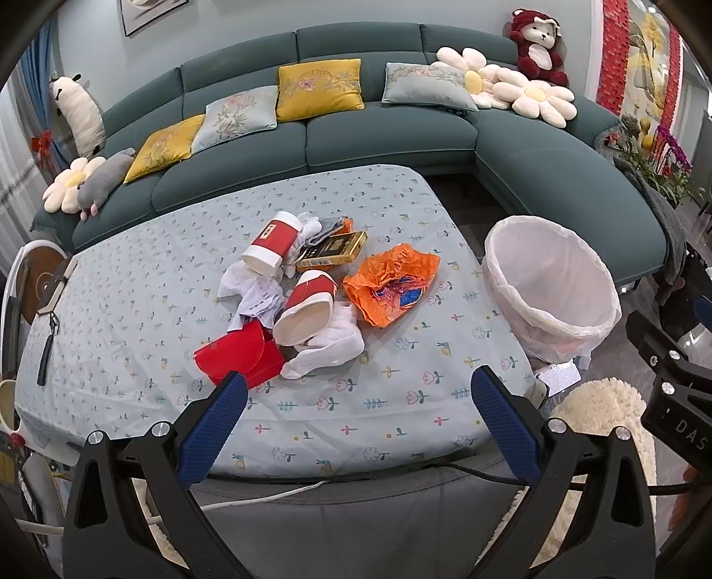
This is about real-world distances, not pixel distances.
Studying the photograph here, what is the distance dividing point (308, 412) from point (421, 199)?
417 millimetres

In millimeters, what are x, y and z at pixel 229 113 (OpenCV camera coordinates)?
(-574, -791, 951)

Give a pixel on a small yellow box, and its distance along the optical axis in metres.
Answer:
(332,252), 0.354 metres

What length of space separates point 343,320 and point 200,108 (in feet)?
5.08

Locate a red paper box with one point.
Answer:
(240, 359)

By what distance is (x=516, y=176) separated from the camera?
2.397 feet

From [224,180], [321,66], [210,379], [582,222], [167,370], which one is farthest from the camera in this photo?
[321,66]

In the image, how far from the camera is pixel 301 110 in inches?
40.17

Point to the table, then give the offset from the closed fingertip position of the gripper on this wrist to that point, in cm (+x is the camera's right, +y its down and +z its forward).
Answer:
(134,285), offset (-46.1, -4.3, 29.9)

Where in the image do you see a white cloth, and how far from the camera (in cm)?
(329, 352), 27.4 cm

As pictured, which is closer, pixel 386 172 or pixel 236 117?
pixel 386 172

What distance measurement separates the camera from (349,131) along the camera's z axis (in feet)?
3.01

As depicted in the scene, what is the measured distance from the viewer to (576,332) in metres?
0.26

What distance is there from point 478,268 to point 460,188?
3.603 ft

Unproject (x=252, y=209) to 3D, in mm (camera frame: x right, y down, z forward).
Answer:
(-222, -169, 536)

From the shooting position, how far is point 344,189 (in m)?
0.54

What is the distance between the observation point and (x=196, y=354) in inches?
10.52

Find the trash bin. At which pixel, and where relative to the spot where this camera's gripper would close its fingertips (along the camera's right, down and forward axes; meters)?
[552,294], offset (0.404, -0.024, 0.332)

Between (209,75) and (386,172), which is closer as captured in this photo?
(386,172)

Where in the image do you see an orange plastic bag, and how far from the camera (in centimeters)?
(392, 283), 36.3 centimeters

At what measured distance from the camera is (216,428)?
79 millimetres

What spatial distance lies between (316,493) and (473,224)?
1161mm

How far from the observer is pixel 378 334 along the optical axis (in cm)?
32.9
